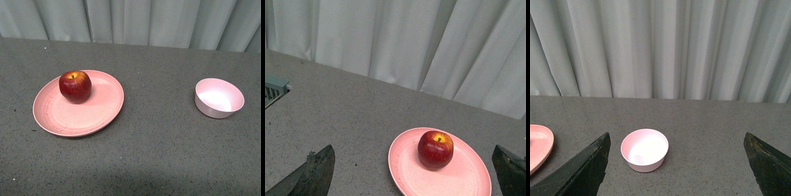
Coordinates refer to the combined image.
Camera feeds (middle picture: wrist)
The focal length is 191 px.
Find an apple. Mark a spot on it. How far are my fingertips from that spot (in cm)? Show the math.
Where the fingertips would meet: pixel (413, 151), depth ≈ 10.2 cm
Apple: pixel (435, 149), depth ≈ 37.7 cm
Ahead = object depth − fingertip depth = 37.7 − 10.2 = 27.5 cm
Right of the fingertips ≈ 7.1 cm
Down from the fingertips ≈ 4.6 cm
Straight-line distance = √(ahead² + right² + down²) = √(27.5² + 7.1² + 4.6²) = 28.8 cm
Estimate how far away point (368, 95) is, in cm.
61.1
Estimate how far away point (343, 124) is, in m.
0.48
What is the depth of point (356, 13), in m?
0.58
